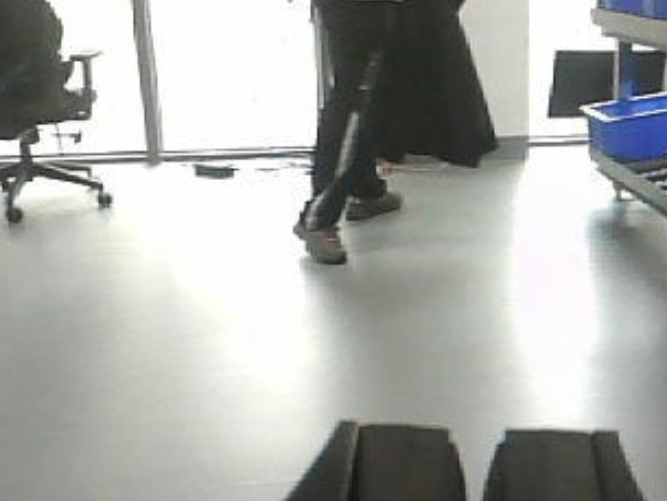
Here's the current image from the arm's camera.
Estimate, in the real 3D scene, the distance from the spot at pixel 243,467 to the spot at pixel 29,408. Round it.
=> approx. 0.6 metres
What is the depth value of the spot at pixel 405,292? Round it.
=> approx. 3.1 metres
Find the depth of the spot at pixel 309,434. Round it.
=> approx. 2.2 metres
The spot at pixel 243,467 and the spot at pixel 29,408: which of them is farther from the lens?
=> the spot at pixel 29,408
In this picture, how far from the camera is the spot at pixel 31,392? Round it.
=> approx. 2.5 metres
Give me the depth of the spot at pixel 416,458. Round it.
=> approx. 0.1 metres
